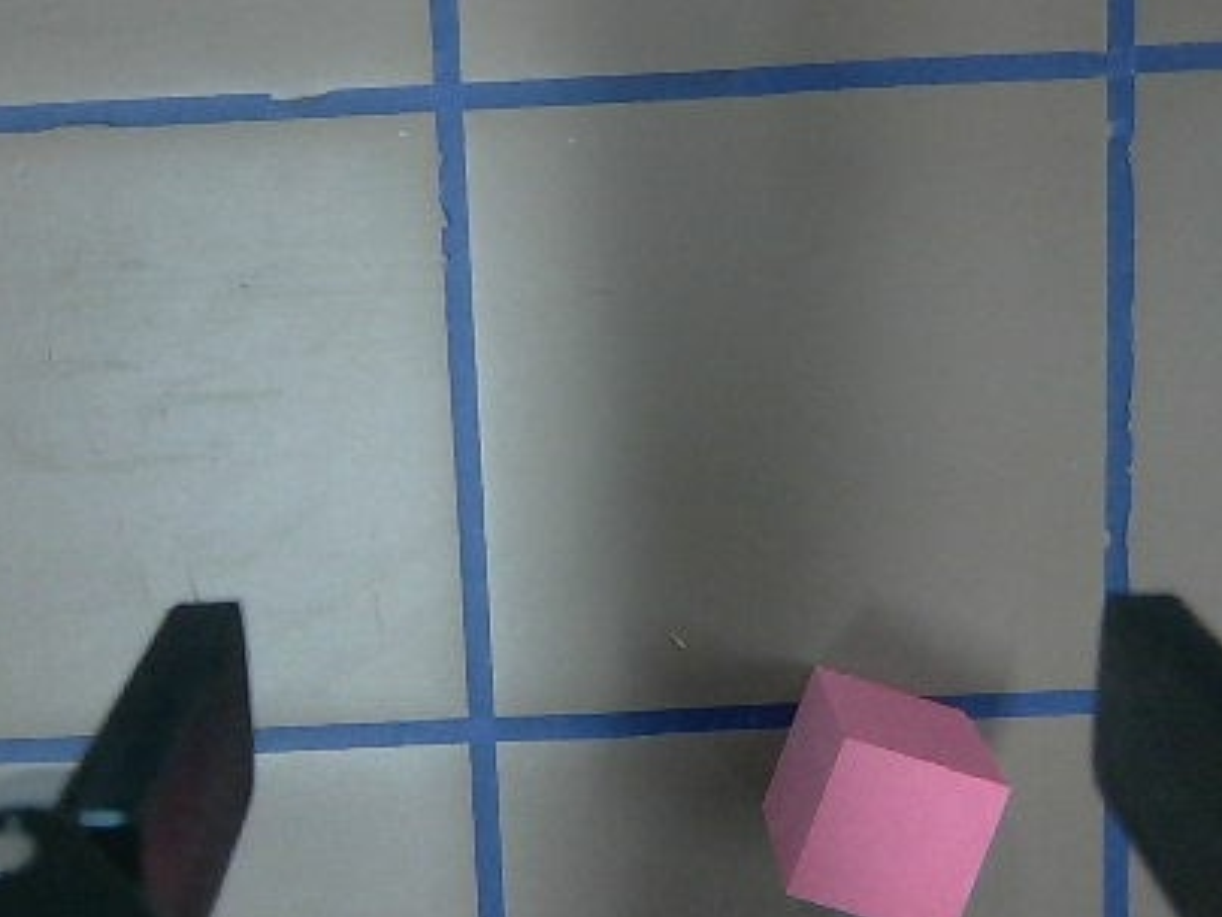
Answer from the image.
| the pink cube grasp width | 3.1 inches |
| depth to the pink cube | 18.5 inches |
